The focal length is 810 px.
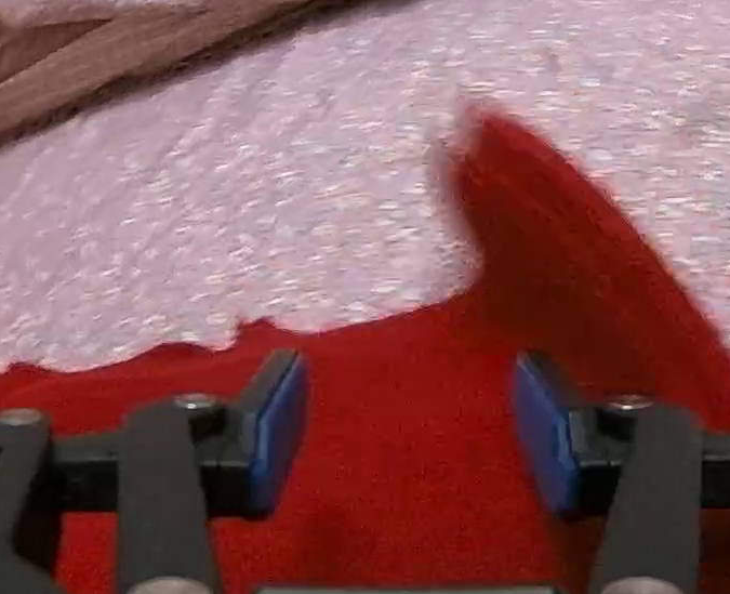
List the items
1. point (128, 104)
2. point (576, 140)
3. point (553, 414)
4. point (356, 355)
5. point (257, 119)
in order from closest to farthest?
point (553, 414) → point (356, 355) → point (576, 140) → point (257, 119) → point (128, 104)

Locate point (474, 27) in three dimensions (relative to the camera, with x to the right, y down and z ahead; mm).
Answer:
(66, -162, 463)

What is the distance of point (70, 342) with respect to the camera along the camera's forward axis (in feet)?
1.116

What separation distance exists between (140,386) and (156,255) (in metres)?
0.126

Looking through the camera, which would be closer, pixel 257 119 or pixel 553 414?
pixel 553 414

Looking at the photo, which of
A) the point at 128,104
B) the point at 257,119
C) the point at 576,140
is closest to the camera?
the point at 576,140

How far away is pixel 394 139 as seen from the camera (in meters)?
0.390

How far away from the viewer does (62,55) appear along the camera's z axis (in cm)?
55.2

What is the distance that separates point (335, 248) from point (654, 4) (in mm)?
240

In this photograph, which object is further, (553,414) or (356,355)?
(356,355)

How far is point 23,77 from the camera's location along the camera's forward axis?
1.827ft

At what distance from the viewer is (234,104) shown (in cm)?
49.2

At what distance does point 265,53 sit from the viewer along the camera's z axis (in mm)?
549

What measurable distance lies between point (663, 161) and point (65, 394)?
25.0cm

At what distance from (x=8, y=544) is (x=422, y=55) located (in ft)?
1.407

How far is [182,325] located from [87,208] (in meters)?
0.156

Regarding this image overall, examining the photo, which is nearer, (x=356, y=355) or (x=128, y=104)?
(x=356, y=355)

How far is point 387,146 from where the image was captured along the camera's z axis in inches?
15.25

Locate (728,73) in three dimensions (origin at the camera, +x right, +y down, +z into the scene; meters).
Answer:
(0.167, -0.099, 0.332)

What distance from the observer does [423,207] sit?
13.18 inches

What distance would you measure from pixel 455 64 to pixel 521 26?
51 millimetres

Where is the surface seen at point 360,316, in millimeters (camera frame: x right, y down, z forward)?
(-2, 7, 293)

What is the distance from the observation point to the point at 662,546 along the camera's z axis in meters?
0.067
